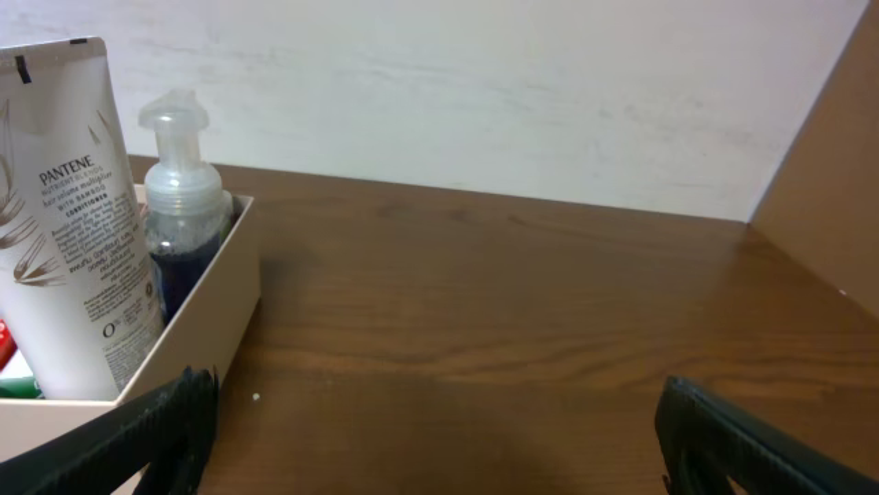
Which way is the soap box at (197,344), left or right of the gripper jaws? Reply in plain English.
The soap box at (197,344) is positioned to the gripper's left.

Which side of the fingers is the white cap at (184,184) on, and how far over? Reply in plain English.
The side offset from the fingertips to the white cap at (184,184) works out to 5.7 inches to the left.

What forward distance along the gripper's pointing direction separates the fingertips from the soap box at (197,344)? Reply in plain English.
Ignoring sideways offset, the soap box at (197,344) is ahead of the fingertips along the tool axis by 4.9 inches.

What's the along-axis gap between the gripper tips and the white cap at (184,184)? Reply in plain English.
In the gripper's forward direction, the gap from the tips to the white cap at (184,184) measures 6.8 inches.

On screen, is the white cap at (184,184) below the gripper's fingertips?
No.

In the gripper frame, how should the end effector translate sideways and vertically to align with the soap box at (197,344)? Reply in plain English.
The sideways and vertical offset from the gripper's axis to the soap box at (197,344) is 5.2 inches to the left and 3.1 inches down.

